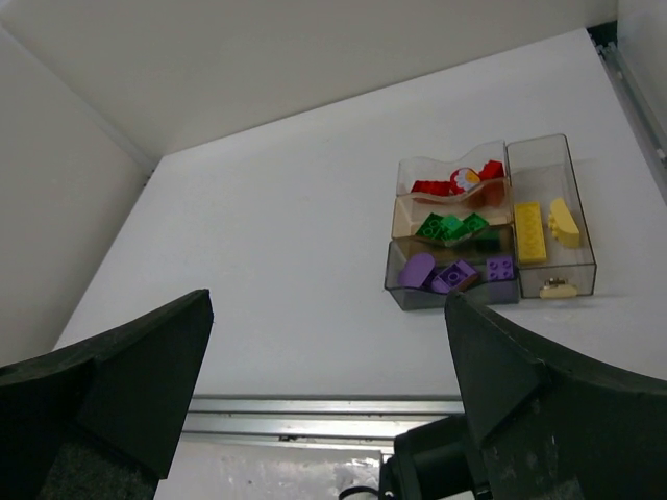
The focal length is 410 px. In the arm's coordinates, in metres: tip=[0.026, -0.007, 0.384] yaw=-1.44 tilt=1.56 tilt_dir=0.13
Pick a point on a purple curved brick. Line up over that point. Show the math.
Purple curved brick: pixel (418, 268)
Going straight down, the gripper lands at: (490, 480)
Error right in the image ≈ -0.036 m
Error up in the image ≈ 0.253 m
Image right, in the arm's axes = (cos(yaw), sin(yaw)) = (cos(-1.44), sin(-1.44)) = (0.130, -0.991)
Image up, in the arm's axes = (-sin(yaw), cos(yaw)) = (0.991, 0.130)
Move = error right * image right + error up * image up = -0.036 * (0.130, -0.991) + 0.253 * (0.991, 0.130) = (0.246, 0.069) m
Goal = tip + move = (0.026, -0.007) + (0.246, 0.069) = (0.272, 0.062) m
Length of the move = sqrt(0.246^2 + 0.069^2) = 0.255 m
Lined up already (within 0.02 m)? 0.255 >= 0.02, so no
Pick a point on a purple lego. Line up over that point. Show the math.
Purple lego: pixel (456, 276)
Going straight down, the gripper lands at: (490, 480)
Error right in the image ≈ 0.010 m, ignoring height (the point only appears left of the landing spot because of the viewpoint)
Error up in the image ≈ 0.235 m
Image right, in the arm's axes = (cos(yaw), sin(yaw)) = (cos(-1.44), sin(-1.44)) = (0.130, -0.991)
Image up, in the arm's axes = (-sin(yaw), cos(yaw)) = (0.991, 0.130)
Move = error right * image right + error up * image up = 0.010 * (0.130, -0.991) + 0.235 * (0.991, 0.130) = (0.234, 0.021) m
Goal = tip + move = (0.026, -0.007) + (0.234, 0.021) = (0.260, 0.014) m
Length of the move = sqrt(0.234^2 + 0.021^2) = 0.235 m
Lined up already (within 0.02 m)? 0.235 >= 0.02, so no
